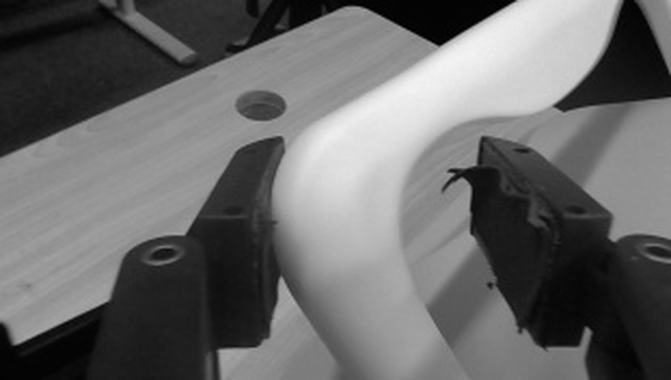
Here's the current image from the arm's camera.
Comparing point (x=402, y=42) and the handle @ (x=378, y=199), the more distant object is point (x=402, y=42).
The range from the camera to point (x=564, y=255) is 0.078 metres.
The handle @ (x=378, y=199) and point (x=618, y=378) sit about 0.050 metres from each other.
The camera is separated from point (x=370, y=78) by 0.524 metres.
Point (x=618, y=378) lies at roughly 0.070 metres from the camera.
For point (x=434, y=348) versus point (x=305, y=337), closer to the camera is point (x=434, y=348).
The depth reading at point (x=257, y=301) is 0.082 metres.
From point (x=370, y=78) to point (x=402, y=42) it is 0.098 metres.
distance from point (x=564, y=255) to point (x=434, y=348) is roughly 0.034 metres
